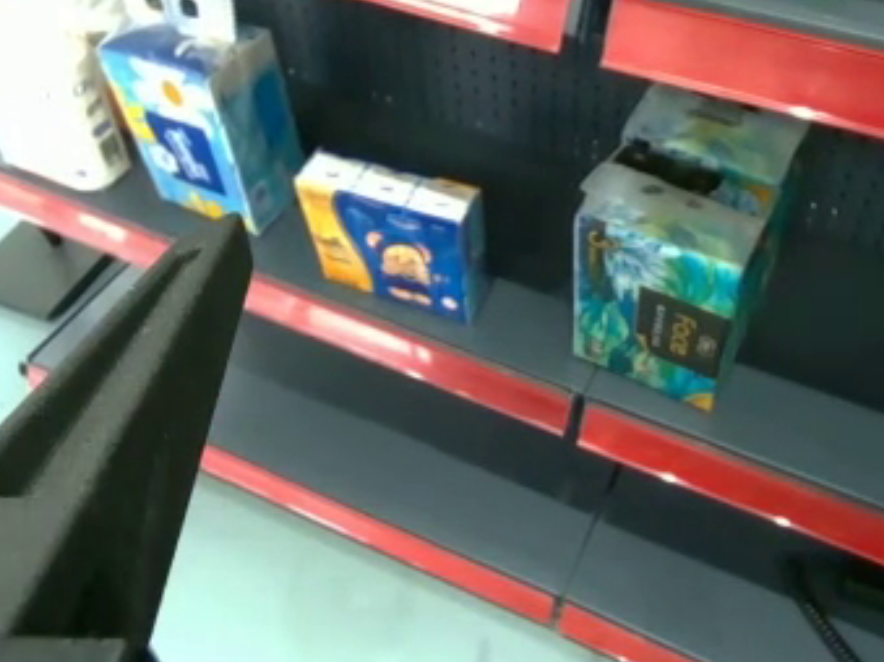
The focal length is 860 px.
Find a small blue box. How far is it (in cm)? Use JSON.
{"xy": [196, 84], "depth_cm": 73.8}
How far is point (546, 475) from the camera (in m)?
1.063
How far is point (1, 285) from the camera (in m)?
1.478
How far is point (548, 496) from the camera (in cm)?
104.6
